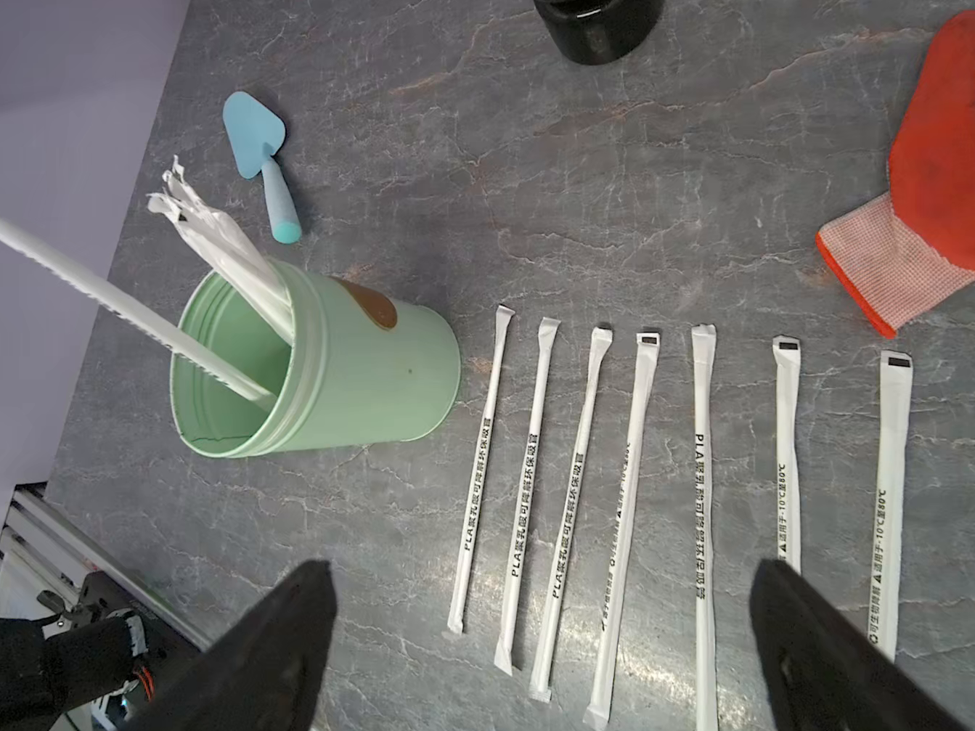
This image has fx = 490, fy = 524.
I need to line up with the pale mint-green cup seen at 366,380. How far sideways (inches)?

4.2 to the left

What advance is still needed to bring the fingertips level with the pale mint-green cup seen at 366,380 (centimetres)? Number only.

18.7

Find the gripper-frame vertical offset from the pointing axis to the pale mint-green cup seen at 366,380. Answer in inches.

3.1 down

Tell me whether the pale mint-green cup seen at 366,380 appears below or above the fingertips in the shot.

above

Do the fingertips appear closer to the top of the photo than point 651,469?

no

